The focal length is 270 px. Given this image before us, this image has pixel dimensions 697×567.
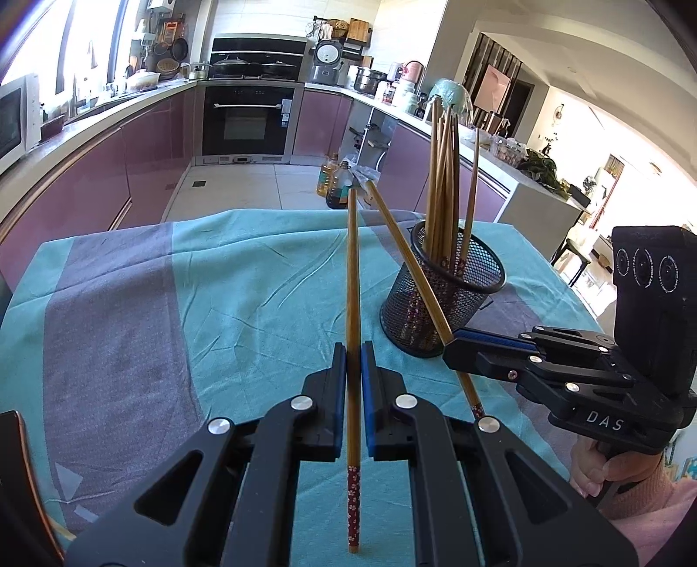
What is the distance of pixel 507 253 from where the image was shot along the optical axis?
0.43 m

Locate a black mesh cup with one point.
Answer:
(444, 297)

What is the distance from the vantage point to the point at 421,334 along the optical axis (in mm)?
222

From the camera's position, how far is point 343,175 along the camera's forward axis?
1758 mm

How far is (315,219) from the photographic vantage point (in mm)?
337

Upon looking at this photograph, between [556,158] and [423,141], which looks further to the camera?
[556,158]

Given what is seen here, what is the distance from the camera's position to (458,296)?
0.18 m

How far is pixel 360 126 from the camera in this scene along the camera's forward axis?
5.630 feet

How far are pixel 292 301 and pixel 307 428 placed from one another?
7.11 inches

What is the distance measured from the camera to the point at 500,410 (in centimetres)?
20.4

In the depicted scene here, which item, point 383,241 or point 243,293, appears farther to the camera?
point 383,241

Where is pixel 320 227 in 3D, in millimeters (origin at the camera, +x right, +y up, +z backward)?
(-37, 68, -329)

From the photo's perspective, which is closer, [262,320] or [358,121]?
[262,320]

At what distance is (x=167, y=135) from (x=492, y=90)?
12.249 ft

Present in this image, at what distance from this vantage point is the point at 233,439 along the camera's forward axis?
60 millimetres

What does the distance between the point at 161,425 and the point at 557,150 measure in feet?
17.52

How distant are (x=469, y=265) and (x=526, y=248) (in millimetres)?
358

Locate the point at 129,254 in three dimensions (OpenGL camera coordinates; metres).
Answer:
(-0.247, 0.031, -0.223)
